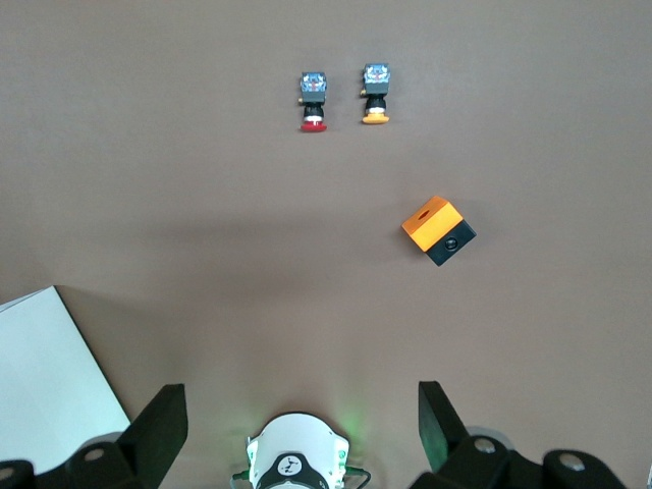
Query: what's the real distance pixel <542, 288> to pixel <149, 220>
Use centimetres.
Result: 66 centimeters
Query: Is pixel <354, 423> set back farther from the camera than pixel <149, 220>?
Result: yes
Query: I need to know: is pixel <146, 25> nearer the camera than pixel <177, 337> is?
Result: yes
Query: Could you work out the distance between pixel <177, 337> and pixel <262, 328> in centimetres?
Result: 15 centimeters
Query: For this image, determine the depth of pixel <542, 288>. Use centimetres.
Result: 66 centimeters
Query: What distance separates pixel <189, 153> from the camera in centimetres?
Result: 60 centimeters
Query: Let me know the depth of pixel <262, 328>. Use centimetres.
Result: 68 centimeters
